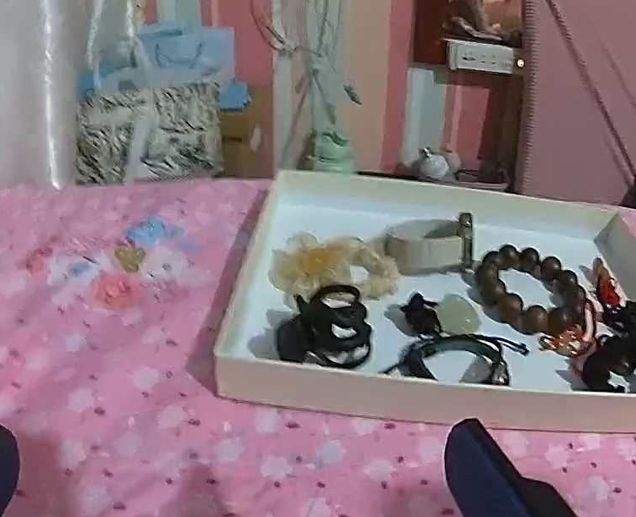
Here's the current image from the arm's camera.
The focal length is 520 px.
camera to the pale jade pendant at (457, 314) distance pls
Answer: 33.4 centimetres
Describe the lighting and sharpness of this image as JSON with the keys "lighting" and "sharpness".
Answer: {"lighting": "indoor, fairly even", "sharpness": "somewhat soft"}
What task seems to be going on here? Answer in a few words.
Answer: Sorting or picking up accessories
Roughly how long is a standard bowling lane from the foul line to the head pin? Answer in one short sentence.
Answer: It is 60 feet, or about 18.3 metres, from the foul line to the head pin.
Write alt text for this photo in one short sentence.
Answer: A shallow white box of bracelets and hair accessories sits on a pink floral cloth.
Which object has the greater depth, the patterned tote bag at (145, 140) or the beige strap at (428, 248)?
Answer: The patterned tote bag
